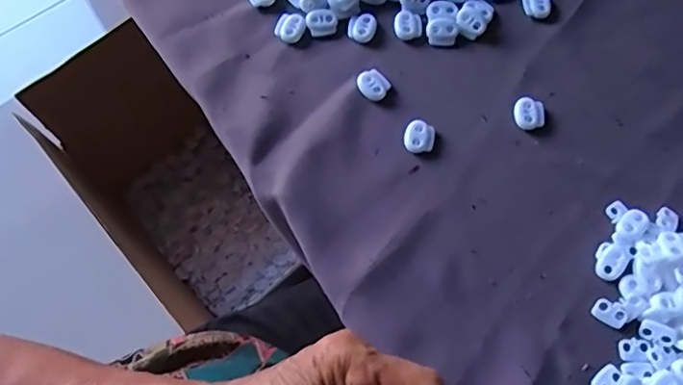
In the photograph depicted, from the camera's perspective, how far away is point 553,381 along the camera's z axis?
31.9cm

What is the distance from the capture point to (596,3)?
0.400 m

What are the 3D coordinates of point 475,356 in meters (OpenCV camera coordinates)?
(0.077, 0.094, 0.323)

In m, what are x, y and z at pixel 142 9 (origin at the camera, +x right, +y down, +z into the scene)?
(-0.141, -0.130, 0.398)

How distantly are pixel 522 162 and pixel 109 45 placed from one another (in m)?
0.515

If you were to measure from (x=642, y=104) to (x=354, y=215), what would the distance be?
0.210 meters

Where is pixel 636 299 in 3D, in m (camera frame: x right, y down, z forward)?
(0.173, 0.063, 0.328)

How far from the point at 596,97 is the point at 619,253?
0.109 meters

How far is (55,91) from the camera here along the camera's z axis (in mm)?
665

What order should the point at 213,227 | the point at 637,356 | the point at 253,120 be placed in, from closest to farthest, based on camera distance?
the point at 637,356 < the point at 253,120 < the point at 213,227

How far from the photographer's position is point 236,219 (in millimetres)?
868

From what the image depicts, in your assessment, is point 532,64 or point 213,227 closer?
point 532,64

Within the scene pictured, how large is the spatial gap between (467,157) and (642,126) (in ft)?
0.391

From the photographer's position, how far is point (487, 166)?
1.184 feet

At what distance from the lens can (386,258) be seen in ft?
1.119

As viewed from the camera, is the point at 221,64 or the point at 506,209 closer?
the point at 506,209

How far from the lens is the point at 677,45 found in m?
0.392

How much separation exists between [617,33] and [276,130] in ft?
0.811

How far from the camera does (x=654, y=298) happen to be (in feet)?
1.066

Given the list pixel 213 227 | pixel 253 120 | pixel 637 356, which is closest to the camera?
pixel 637 356

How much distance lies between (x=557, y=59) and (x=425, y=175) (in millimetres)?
128

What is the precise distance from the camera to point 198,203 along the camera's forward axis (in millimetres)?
874

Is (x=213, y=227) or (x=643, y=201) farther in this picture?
(x=213, y=227)
